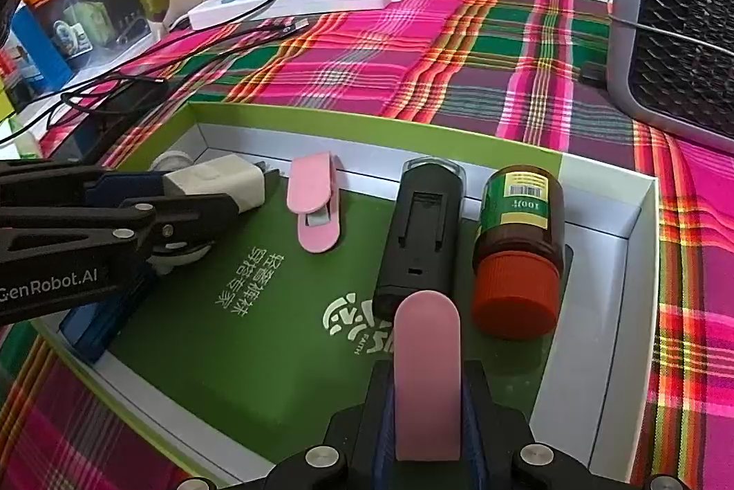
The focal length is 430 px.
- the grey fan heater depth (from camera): 14.8 cm
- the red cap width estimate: 2.6 cm
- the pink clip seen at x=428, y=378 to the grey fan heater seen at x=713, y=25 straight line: 20.9 cm
